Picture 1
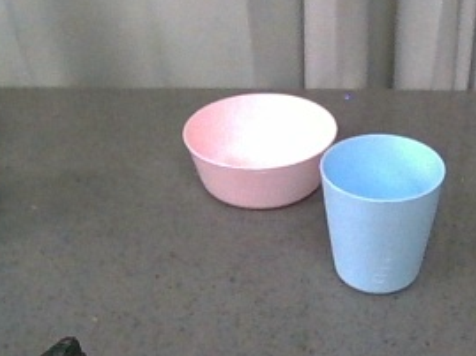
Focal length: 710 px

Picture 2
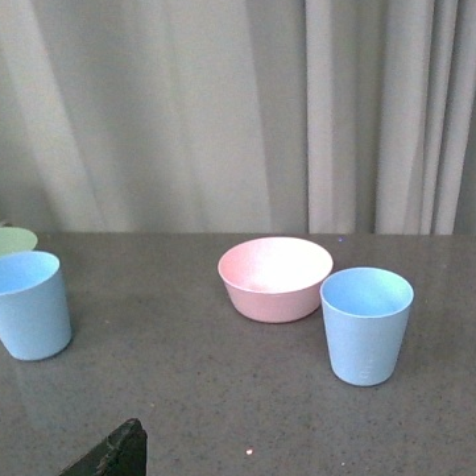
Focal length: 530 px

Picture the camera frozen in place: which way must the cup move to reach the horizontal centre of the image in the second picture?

Left.

